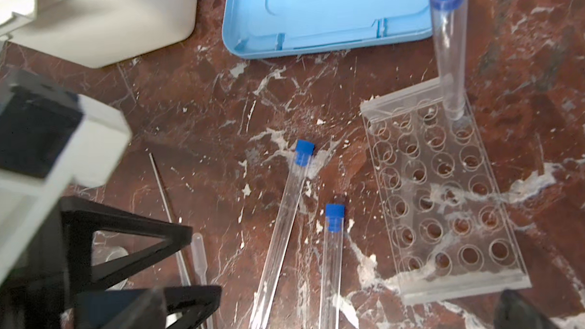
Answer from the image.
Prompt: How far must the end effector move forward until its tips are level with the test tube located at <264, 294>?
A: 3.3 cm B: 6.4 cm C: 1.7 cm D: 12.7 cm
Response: D: 12.7 cm

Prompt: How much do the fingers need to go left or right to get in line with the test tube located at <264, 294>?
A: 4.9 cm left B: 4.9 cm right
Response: A: 4.9 cm left

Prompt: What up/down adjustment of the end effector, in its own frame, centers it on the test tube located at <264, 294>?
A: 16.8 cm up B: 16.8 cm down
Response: B: 16.8 cm down

